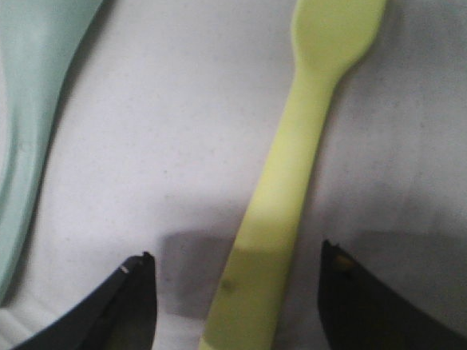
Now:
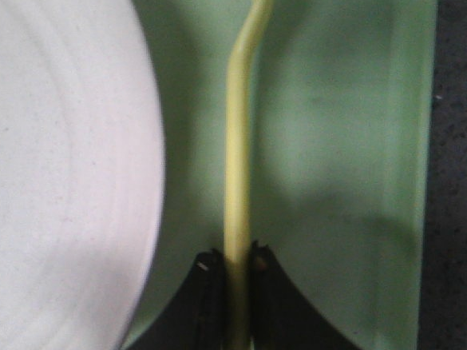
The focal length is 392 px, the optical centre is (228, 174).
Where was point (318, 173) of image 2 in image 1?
out of view
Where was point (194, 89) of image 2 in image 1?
out of view
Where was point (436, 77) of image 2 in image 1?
out of view
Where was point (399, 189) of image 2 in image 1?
out of view
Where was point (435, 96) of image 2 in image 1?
out of view
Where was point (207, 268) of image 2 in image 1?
on the gripper
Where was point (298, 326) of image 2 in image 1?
on the gripper
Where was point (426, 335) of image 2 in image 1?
out of view
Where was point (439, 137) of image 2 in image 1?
out of view
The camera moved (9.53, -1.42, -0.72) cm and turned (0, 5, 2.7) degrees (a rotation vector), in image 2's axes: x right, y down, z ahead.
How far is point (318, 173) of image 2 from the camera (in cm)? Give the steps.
Match in image 1: out of view, so can't triangulate
Depth ≈ 12.9 cm
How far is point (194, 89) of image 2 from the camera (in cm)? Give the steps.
Match in image 1: out of view, so can't triangulate
Depth ≈ 12.9 cm
